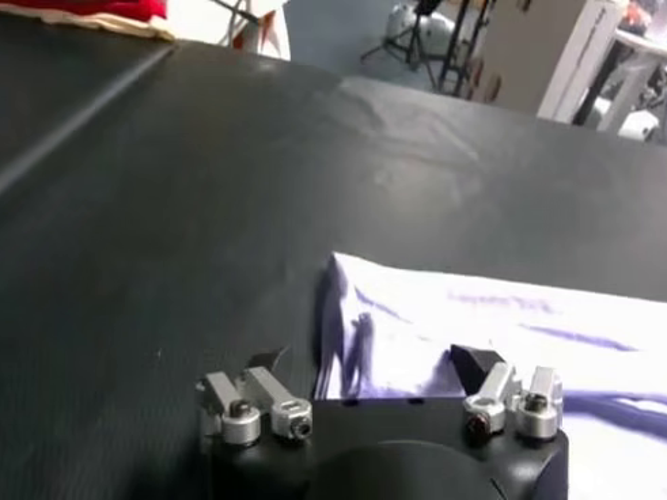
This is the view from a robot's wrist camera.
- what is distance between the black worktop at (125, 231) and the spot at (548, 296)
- 288 mm.
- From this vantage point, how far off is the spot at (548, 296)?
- 291 mm.
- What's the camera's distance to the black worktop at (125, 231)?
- 307 mm.
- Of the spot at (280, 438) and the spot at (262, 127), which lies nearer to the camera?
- The spot at (280, 438).
